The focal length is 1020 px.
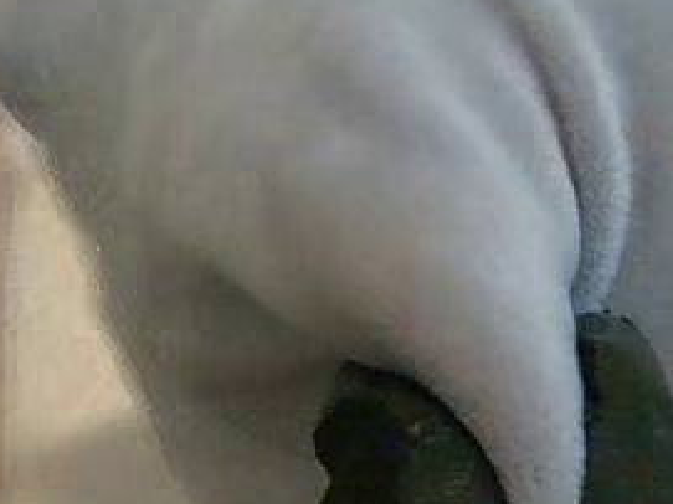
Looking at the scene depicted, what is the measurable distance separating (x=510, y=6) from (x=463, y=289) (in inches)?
1.65

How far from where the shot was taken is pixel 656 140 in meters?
0.106

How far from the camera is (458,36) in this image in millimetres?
100

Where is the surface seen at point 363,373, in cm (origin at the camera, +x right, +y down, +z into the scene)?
(0.2, 1.0, 8.0)

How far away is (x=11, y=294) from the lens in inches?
21.04

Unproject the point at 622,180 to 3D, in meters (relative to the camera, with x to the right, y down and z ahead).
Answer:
(0.029, -0.007, 0.100)

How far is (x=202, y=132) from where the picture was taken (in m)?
0.117

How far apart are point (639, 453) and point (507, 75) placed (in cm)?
4.4

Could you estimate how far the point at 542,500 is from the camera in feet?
0.219

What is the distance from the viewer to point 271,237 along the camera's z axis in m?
0.096

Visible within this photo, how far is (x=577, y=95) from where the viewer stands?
9.9 cm

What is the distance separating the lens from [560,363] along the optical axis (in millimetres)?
72

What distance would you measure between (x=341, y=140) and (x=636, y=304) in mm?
36

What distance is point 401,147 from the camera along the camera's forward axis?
0.288 feet

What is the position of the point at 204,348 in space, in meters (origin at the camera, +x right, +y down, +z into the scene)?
(-0.015, 0.012, 0.123)
